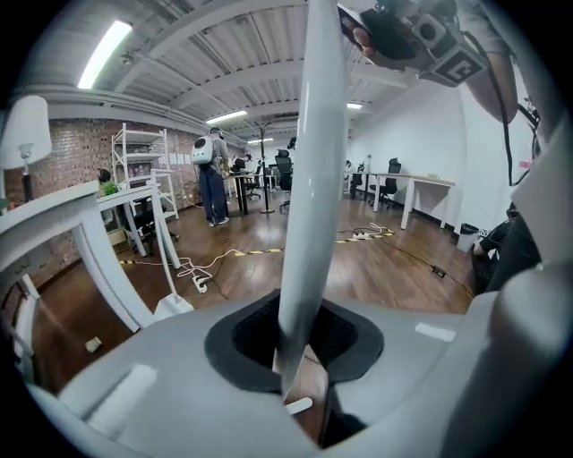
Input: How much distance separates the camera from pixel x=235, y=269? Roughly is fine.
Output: 41 in
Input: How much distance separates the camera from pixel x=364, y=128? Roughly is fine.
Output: 142 in
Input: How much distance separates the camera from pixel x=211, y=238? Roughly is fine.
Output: 63 in
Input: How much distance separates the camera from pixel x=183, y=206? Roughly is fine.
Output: 128 in
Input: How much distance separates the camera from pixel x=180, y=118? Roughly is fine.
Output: 99 in
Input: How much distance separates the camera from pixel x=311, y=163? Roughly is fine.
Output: 2 in
